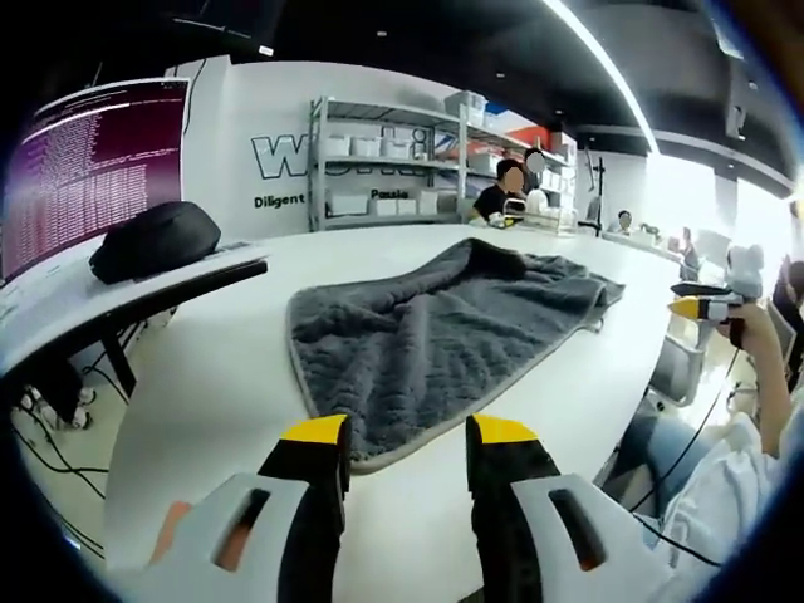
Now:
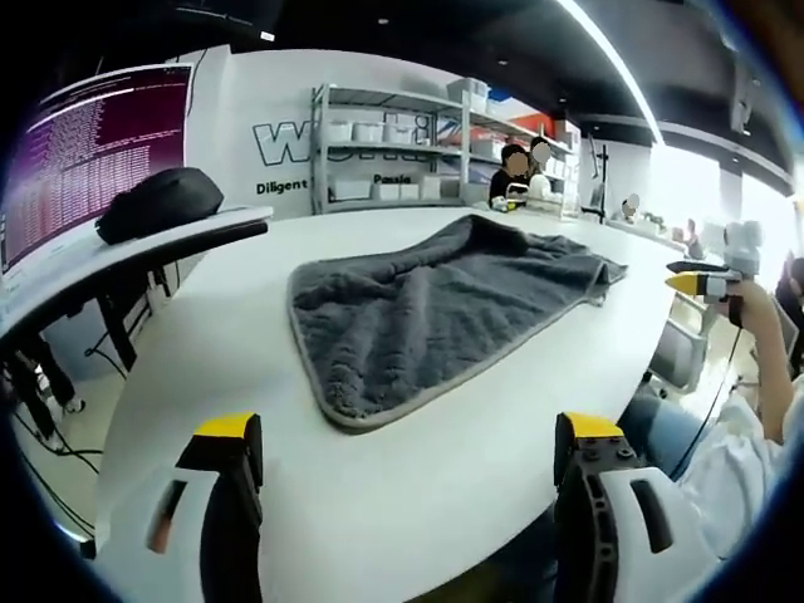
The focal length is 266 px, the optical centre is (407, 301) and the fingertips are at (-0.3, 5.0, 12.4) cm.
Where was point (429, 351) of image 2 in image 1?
[429, 389]
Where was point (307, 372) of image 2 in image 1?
[309, 413]
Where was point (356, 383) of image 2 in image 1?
[358, 424]
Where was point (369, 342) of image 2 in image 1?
[371, 381]
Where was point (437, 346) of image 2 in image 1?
[437, 383]
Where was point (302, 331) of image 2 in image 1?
[302, 366]
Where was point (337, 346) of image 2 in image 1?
[338, 385]
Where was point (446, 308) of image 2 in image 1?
[446, 342]
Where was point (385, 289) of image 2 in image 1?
[384, 321]
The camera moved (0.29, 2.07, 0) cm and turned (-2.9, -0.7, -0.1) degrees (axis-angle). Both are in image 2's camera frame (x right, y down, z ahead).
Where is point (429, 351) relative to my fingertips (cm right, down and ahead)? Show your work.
Match in image 1: (429, 389)
Lens distortion: too large to triangulate
Depth by eye ≈ 20.7 cm
Right of the camera = (x - centre x) · depth / focal length = (429 - 407) · 20.7 / 266 = 1.7 cm
Down from the camera = (y - centre y) · depth / focal length = (351 - 301) · 20.7 / 266 = 3.9 cm
Offset = (right, down, depth) - fingertips = (1.7, 3.9, 20.7) - (-0.3, 5.0, 12.4) = (2.0, -1.1, 8.3) cm
Between the fingers? no
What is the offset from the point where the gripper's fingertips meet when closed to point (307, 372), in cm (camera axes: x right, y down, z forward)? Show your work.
Match in image 1: (309, 413)
Lens distortion: too large to triangulate
Depth by eye ≈ 18.8 cm
Right of the camera ≈ -7.7 cm
Down from the camera ≈ 5.4 cm
Offset = (right, down, depth) - fingertips = (-7.7, 5.4, 18.8) - (-0.3, 5.0, 12.4) = (-7.4, 0.4, 6.4) cm
Between the fingers? no
